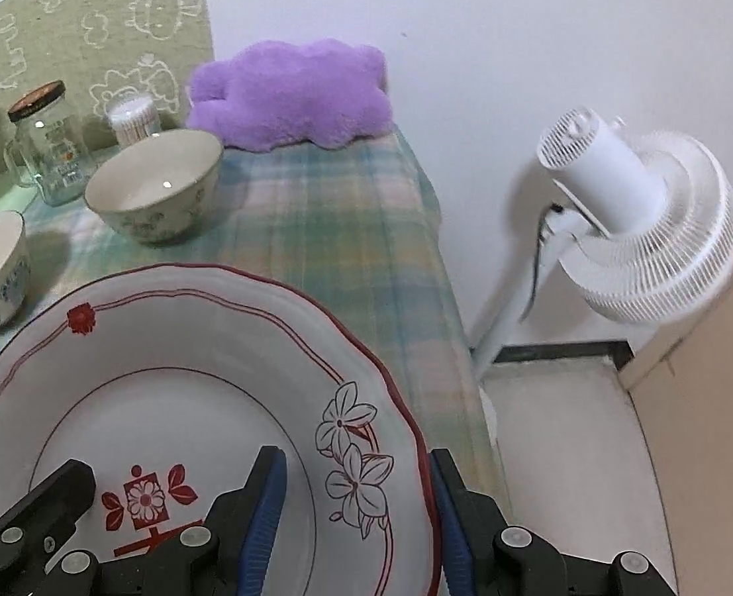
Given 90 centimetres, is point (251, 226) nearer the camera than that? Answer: yes
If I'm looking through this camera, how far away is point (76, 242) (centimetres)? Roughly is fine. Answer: 34 centimetres
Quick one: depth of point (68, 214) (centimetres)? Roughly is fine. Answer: 37 centimetres
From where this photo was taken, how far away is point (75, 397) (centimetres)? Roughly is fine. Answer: 12 centimetres
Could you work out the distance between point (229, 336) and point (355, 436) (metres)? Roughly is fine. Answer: 0.05 metres
